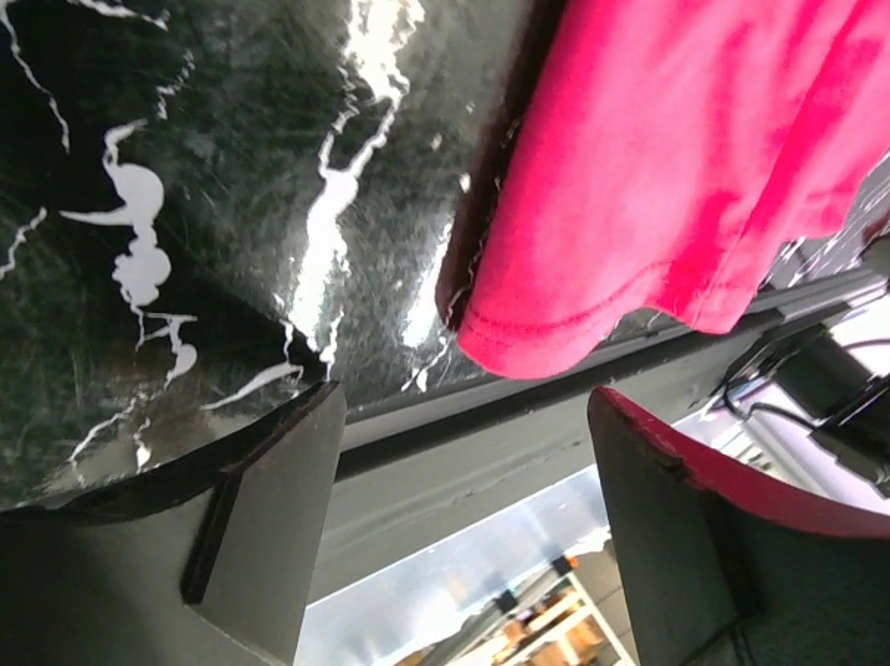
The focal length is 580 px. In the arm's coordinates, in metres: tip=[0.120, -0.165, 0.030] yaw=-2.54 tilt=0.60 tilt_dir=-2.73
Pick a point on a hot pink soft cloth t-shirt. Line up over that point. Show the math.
Hot pink soft cloth t-shirt: at (721, 100)
Spot straight below the gripper: (421, 331)
Error right in the image ≈ 0.083 m
Error up in the image ≈ 0.049 m
Image right, in the arm's axes = (cos(yaw), sin(yaw)) = (cos(-2.54), sin(-2.54)) = (-0.824, -0.566)
Image up, in the arm's axes = (-sin(yaw), cos(yaw)) = (0.566, -0.824)
Move = error right × image right + error up × image up = 0.083 × (-0.824, -0.566) + 0.049 × (0.566, -0.824) = (-0.041, -0.087) m
Target = tip + move = (0.120, -0.165) + (-0.041, -0.087) = (0.079, -0.252) m
Distance to move = √((-0.041)² + (-0.087)²) = 0.096 m
Lined up before moving (within 0.02 m)? 0.096 ≥ 0.02, so no
